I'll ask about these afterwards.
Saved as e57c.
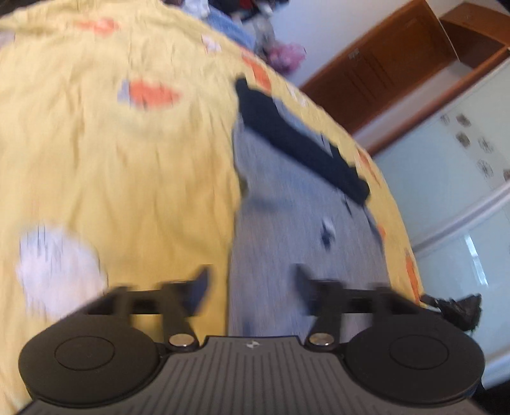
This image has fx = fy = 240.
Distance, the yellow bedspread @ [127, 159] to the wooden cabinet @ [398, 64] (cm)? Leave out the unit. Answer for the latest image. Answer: 282.1
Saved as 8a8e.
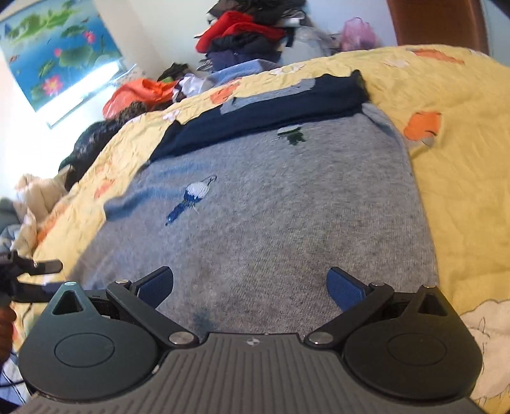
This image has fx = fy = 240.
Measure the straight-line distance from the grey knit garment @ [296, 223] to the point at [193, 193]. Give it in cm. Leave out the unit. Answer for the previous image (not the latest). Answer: 14.8
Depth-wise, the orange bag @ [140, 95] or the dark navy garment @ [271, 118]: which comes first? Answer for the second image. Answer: dark navy garment
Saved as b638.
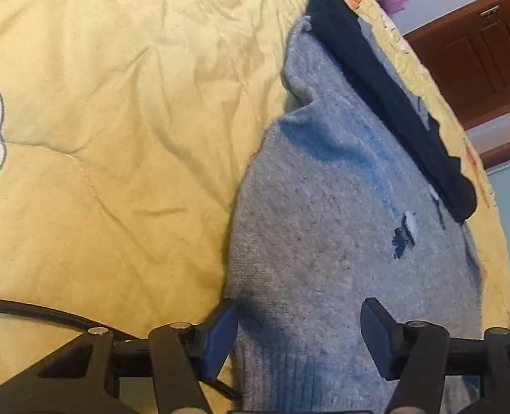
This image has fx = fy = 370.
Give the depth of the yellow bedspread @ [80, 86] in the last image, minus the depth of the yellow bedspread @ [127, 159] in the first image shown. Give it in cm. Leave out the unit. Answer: -5.1
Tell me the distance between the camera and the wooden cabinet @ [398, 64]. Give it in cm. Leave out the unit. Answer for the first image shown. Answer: 183.3
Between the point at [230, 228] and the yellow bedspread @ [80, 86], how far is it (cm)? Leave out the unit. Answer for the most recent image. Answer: 9.4
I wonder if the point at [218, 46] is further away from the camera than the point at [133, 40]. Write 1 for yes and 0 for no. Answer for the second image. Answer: 0
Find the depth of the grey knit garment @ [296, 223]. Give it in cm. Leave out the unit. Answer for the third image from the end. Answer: 31.0
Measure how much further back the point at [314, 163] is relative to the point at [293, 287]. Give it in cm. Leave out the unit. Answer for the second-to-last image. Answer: 8.2
